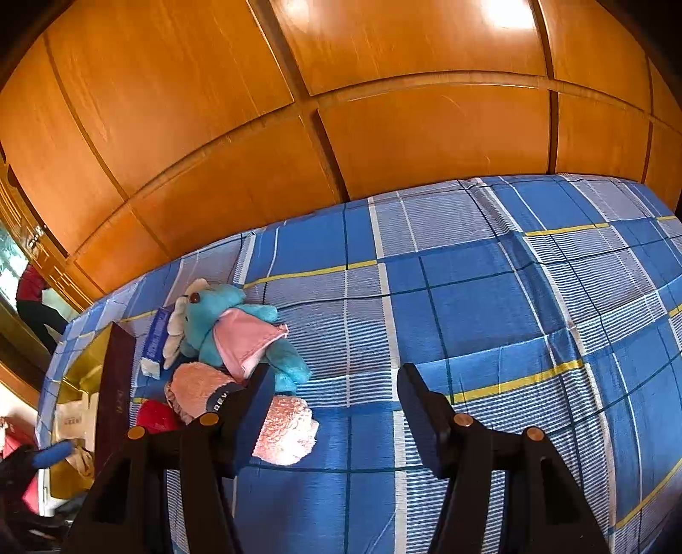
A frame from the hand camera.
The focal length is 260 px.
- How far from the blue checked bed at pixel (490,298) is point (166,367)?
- I get 327 millimetres.
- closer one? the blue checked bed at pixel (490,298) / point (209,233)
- I'd say the blue checked bed at pixel (490,298).
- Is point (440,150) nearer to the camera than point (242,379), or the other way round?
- Point (242,379), it seems.
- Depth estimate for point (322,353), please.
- It's about 222 millimetres away.
